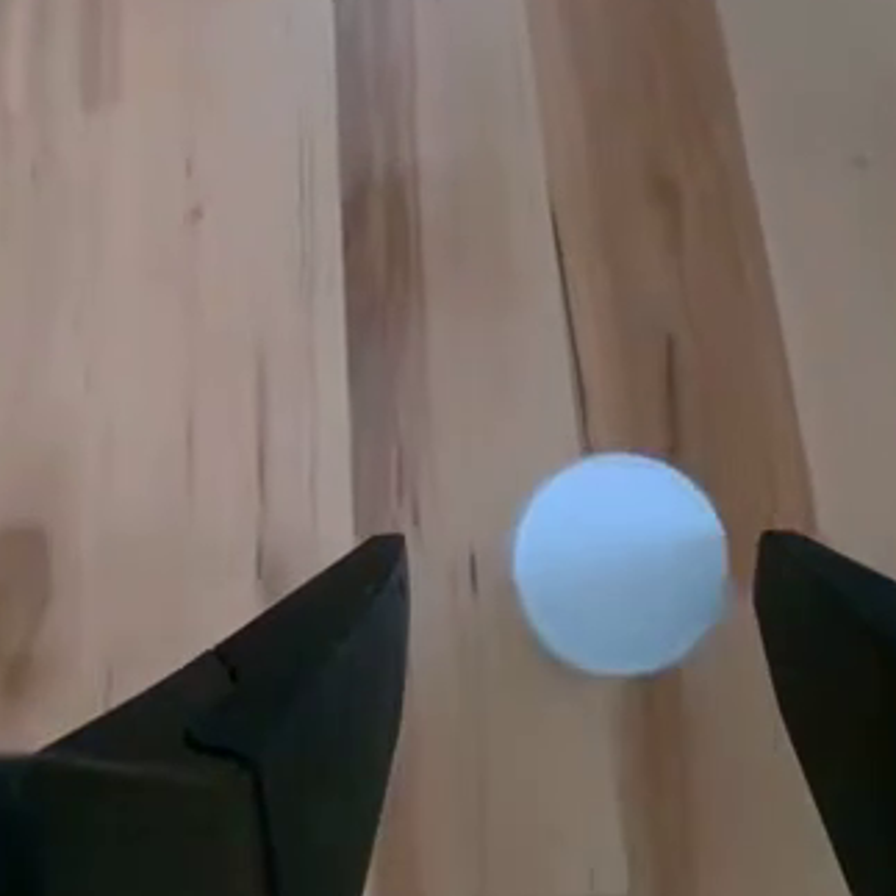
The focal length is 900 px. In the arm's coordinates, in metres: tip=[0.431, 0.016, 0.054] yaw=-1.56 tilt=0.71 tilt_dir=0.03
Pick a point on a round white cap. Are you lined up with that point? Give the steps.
Round white cap: pixel (622, 561)
Going straight down, the gripper lands at: (598, 565)
Error right in the image ≈ 0.003 m
Error up in the image ≈ 0.000 m
Image right, in the arm's axes = (cos(yaw), sin(yaw)) = (cos(-1.56), sin(-1.56)) = (0.011, -1.000)
Image up, in the arm's axes = (-sin(yaw), cos(yaw)) = (1.000, 0.011)
Move = error right × image right + error up × image up = 0.003 × (0.011, -1.000) + 0.000 × (1.000, 0.011) = (0.000, -0.003) m
New position = tip + move = (0.431, 0.016) + (0.000, -0.003) = (0.431, 0.013) m
Distance to move = √(0.000² + (-0.003)²) = 0.003 m
Lined up (within 0.02 m)? 0.003 < 0.02, so yes
